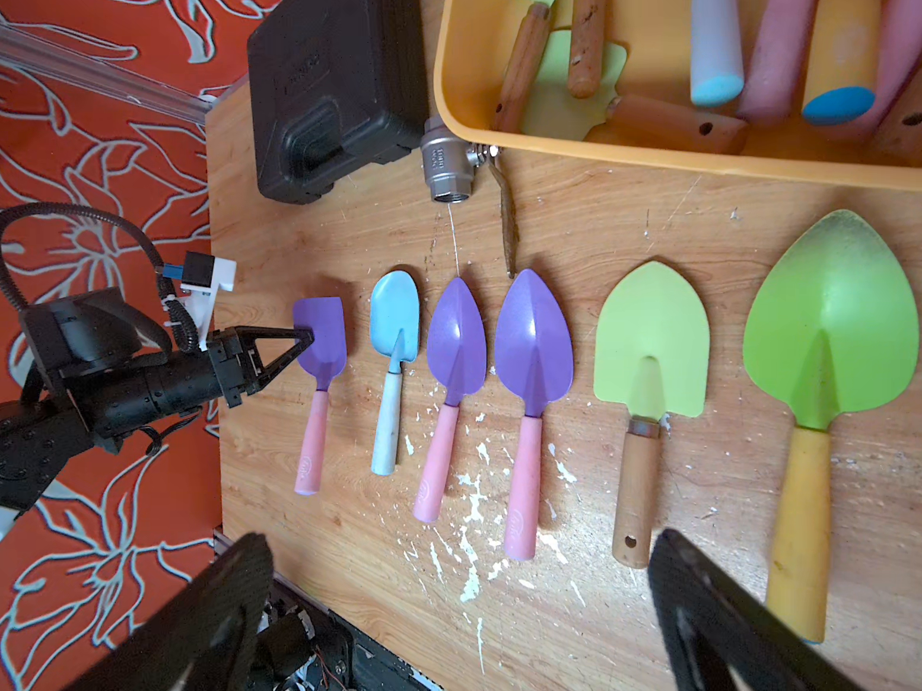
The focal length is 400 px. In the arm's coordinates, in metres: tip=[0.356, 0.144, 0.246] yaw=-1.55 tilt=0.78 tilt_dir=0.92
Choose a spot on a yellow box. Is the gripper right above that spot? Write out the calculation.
Yellow box: at (657, 32)
Where the gripper would land: (664, 403)
Gap right in the picture ~ -0.005 m
Gap up in the picture ~ 0.232 m
Picture right, in the arm's axes = (cos(yaw), sin(yaw)) = (cos(-1.55), sin(-1.55)) = (0.021, -1.000)
Picture up, in the arm's axes = (-sin(yaw), cos(yaw)) = (1.000, 0.021)
Move = gap right * picture right + gap up * picture up = -0.005 * (0.021, -1.000) + 0.232 * (1.000, 0.021) = (0.232, 0.010) m
Goal = tip + move = (0.356, 0.144) + (0.232, 0.010) = (0.588, 0.154) m
Length of the move = sqrt(0.232**2 + 0.010**2) = 0.232 m
Lined up (within 0.02 m)? 0.232 >= 0.02, so no
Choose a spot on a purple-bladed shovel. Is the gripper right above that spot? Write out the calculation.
Purple-bladed shovel: at (455, 346)
Where the gripper would land: (664, 403)
Gap right in the picture ~ -0.180 m
Gap up in the picture ~ 0.029 m
Picture right, in the arm's axes = (cos(yaw), sin(yaw)) = (cos(-1.55), sin(-1.55)) = (0.021, -1.000)
Picture up, in the arm's axes = (-sin(yaw), cos(yaw)) = (1.000, 0.021)
Move = gap right * picture right + gap up * picture up = -0.180 * (0.021, -1.000) + 0.029 * (1.000, 0.021) = (0.025, 0.181) m
Goal = tip + move = (0.356, 0.144) + (0.025, 0.181) = (0.381, 0.325) m
Length of the move = sqrt(0.025**2 + 0.181**2) = 0.183 m
Lined up (within 0.02 m)? 0.183 >= 0.02, so no
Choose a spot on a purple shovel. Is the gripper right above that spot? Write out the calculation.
Purple shovel: at (317, 314)
Where the gripper would land: (664, 403)
Gap right in the picture ~ -0.372 m
Gap up in the picture ~ 0.059 m
Picture right, in the arm's axes = (cos(yaw), sin(yaw)) = (cos(-1.55), sin(-1.55)) = (0.021, -1.000)
Picture up, in the arm's axes = (-sin(yaw), cos(yaw)) = (1.000, 0.021)
Move = gap right * picture right + gap up * picture up = -0.372 * (0.021, -1.000) + 0.059 * (1.000, 0.021) = (0.051, 0.373) m
Goal = tip + move = (0.356, 0.144) + (0.051, 0.373) = (0.407, 0.517) m
Length of the move = sqrt(0.051**2 + 0.373**2) = 0.376 m
Lined up (within 0.02 m)? 0.376 >= 0.02, so no
